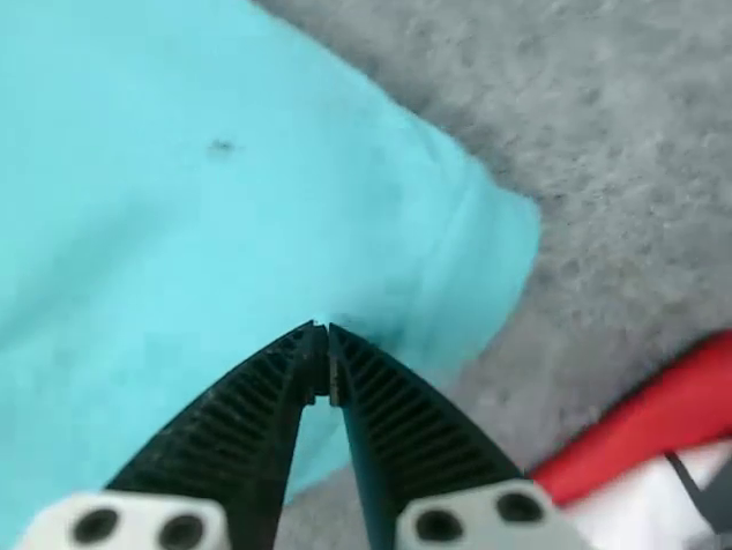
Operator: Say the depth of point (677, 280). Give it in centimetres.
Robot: 15.0
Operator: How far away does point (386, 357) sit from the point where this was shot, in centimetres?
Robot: 11.9
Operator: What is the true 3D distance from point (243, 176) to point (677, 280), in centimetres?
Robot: 12.4
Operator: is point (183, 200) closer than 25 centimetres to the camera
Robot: yes
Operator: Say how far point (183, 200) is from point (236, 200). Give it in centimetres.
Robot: 1.4
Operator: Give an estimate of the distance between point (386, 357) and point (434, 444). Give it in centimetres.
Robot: 2.9
